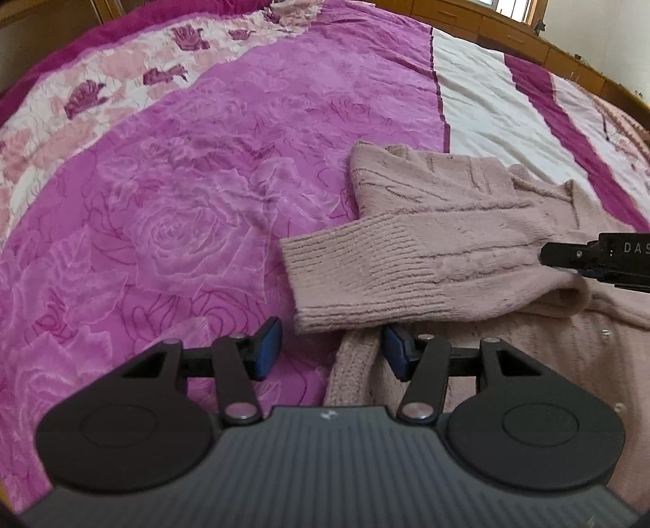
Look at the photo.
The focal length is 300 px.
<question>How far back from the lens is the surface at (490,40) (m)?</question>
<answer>1.660 metres.</answer>
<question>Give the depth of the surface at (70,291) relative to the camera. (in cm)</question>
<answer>15.1 centimetres.</answer>
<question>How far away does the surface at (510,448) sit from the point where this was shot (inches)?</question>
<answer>1.6 inches.</answer>
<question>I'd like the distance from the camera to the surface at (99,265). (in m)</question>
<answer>0.172 metres.</answer>
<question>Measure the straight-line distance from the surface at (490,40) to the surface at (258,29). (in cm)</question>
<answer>194.0 centimetres.</answer>
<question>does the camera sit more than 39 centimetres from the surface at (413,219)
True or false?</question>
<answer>False.</answer>
